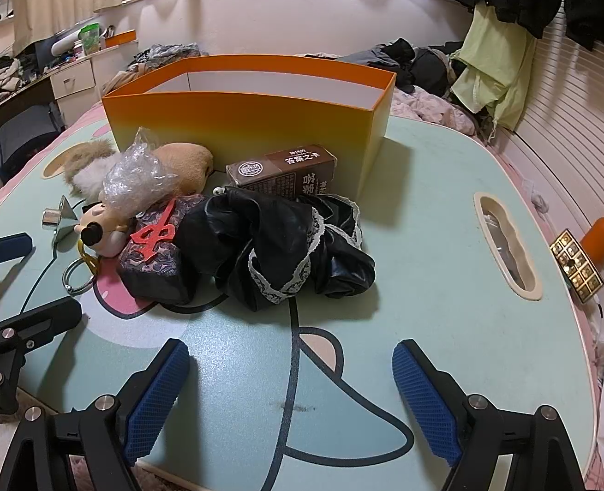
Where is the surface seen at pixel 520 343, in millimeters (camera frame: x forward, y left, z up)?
(119, -125, -51)

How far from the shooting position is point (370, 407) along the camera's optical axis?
10.0 centimetres

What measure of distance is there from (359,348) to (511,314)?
10.1cm

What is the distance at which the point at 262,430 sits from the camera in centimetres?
9.2

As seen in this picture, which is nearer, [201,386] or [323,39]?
[201,386]

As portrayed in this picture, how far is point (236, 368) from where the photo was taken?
0.11 m

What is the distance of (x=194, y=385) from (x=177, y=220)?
7.8 cm

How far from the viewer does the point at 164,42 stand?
1.18m

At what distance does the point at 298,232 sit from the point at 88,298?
0.411 ft

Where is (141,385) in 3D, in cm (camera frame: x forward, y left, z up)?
(7.0, 4.9, -4.3)

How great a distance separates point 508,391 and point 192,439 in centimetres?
14.9

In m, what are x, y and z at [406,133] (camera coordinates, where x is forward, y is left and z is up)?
(0.271, -0.111, 0.120)

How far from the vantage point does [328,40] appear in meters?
1.14

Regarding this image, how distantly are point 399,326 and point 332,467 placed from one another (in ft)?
0.24

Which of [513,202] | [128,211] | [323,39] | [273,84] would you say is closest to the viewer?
[128,211]

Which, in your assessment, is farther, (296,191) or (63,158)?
(63,158)

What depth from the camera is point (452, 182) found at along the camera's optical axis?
0.22 m

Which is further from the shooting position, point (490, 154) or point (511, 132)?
point (511, 132)

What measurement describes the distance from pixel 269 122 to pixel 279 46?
4.623 ft

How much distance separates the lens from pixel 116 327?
4.61 inches

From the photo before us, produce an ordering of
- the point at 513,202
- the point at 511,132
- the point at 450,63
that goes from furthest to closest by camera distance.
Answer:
the point at 450,63 > the point at 511,132 > the point at 513,202

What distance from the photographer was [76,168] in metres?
0.18

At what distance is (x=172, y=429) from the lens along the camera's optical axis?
88 millimetres
